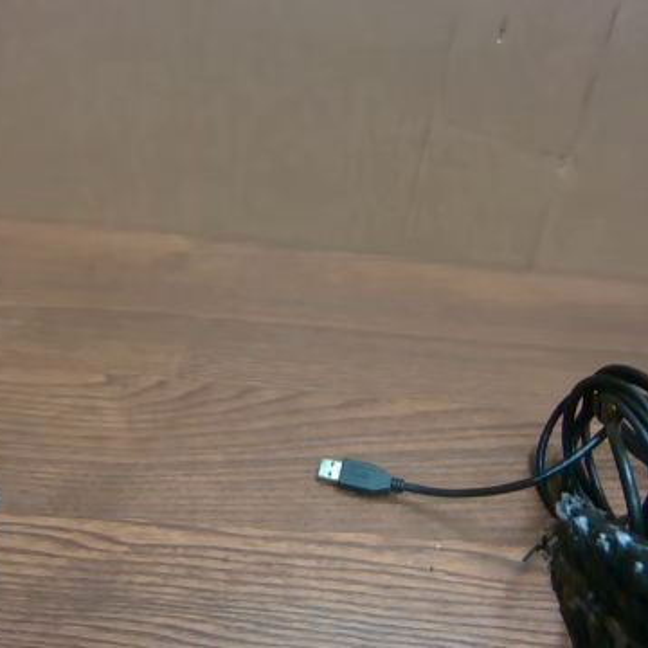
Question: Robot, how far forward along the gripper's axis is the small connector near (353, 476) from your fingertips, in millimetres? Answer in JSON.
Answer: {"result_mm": 188}

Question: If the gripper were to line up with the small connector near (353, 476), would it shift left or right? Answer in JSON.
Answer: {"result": "right"}

